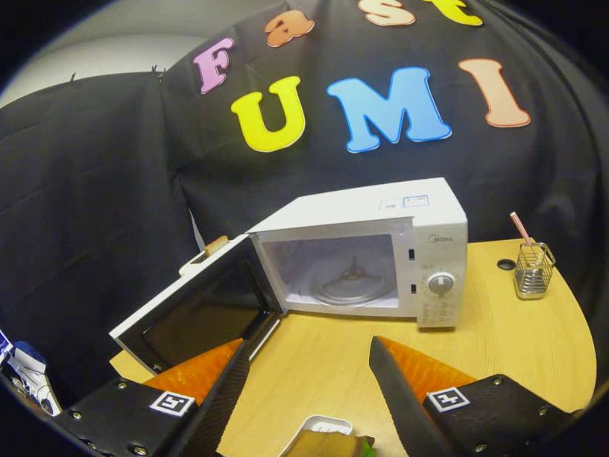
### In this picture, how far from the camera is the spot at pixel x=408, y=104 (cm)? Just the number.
61.6

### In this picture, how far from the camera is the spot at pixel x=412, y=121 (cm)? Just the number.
63.3

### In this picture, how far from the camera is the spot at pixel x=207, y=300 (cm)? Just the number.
35.9

